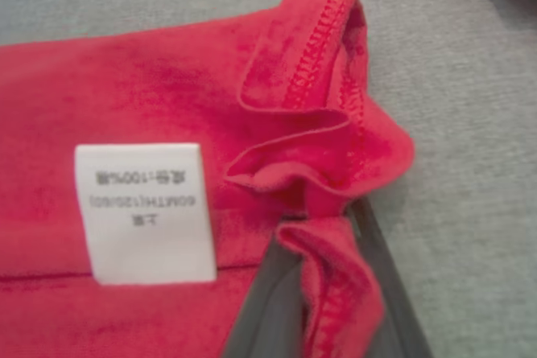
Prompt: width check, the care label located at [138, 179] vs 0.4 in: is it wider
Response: yes

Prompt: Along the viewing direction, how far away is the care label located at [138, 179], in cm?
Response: 7.6 cm

